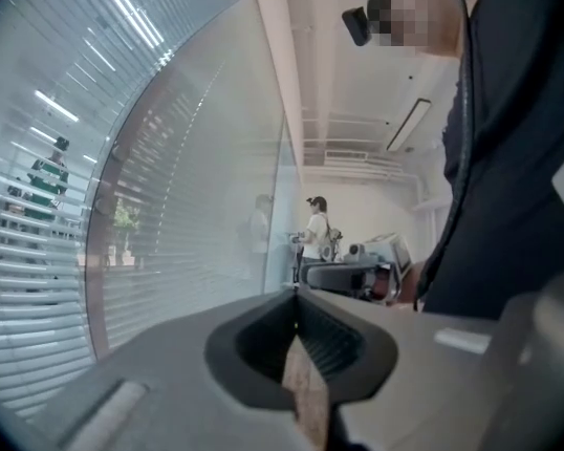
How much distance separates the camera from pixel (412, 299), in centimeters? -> 22.5 centimeters
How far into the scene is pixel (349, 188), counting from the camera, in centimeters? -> 336.3 centimeters
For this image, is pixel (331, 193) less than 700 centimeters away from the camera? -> yes
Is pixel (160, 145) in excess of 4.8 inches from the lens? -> yes
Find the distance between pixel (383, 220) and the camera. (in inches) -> 123.5 inches
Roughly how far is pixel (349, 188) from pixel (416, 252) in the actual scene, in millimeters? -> 2139 millimeters
